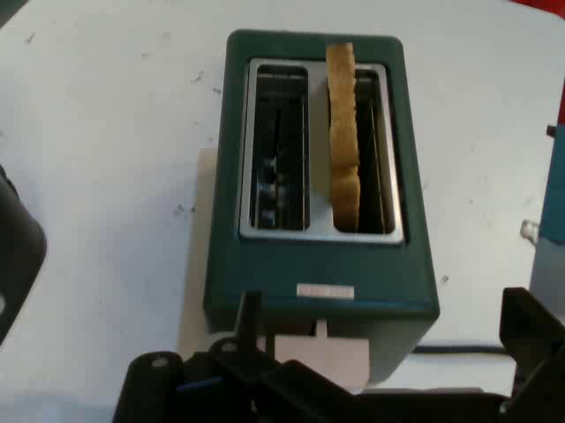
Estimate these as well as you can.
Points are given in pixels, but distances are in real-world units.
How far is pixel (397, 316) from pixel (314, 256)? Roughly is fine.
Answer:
5 cm
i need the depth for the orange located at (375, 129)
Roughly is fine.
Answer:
The camera can't see the orange from here.
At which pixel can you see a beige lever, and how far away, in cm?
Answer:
(318, 357), 28 cm
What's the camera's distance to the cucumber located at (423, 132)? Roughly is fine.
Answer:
No cucumber in view, so I can't say.
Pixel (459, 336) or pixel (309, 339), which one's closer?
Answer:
pixel (309, 339)
